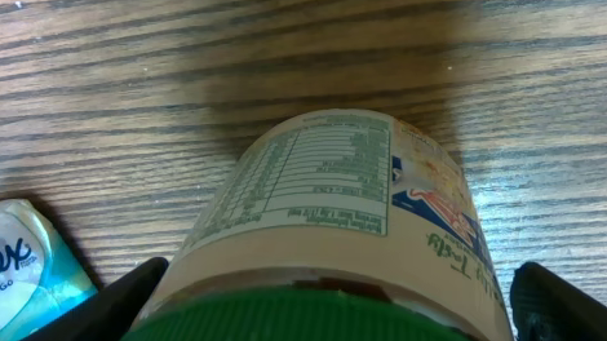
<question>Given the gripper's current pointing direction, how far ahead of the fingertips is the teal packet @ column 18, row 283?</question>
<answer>Ignoring sideways offset, the teal packet @ column 18, row 283 is ahead of the fingertips along the gripper's axis by 1.5 cm.</answer>
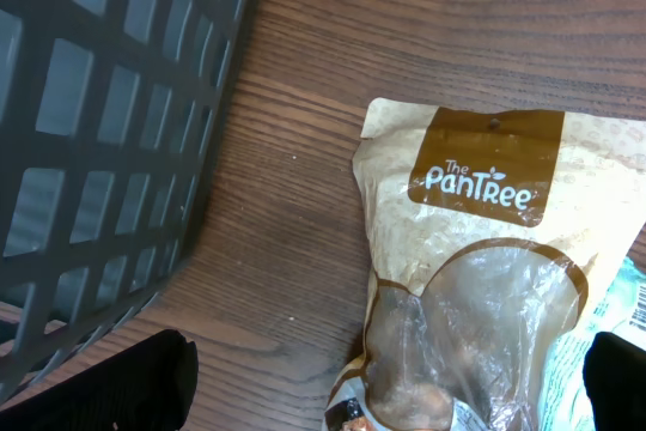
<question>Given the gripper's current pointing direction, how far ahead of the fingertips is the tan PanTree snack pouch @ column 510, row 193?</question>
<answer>Ignoring sideways offset, the tan PanTree snack pouch @ column 510, row 193 is ahead of the fingertips along the gripper's axis by 10.9 cm.</answer>
